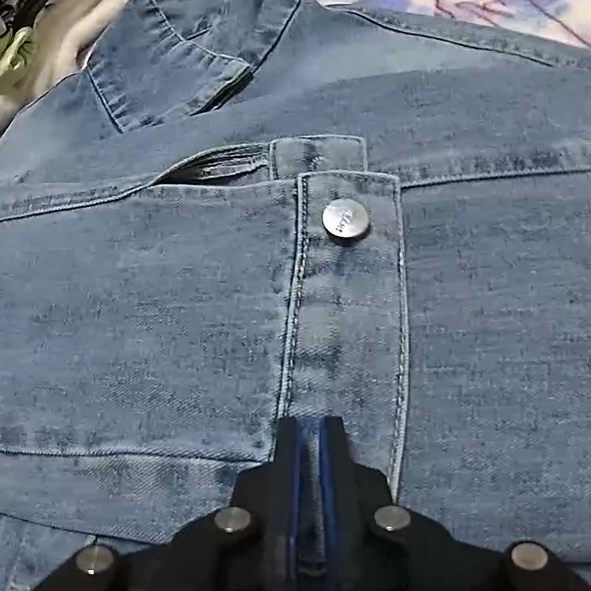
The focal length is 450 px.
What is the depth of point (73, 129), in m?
0.240
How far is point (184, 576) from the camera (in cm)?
6.2
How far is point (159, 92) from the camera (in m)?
0.234
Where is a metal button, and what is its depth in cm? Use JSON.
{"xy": [345, 221], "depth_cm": 15.9}
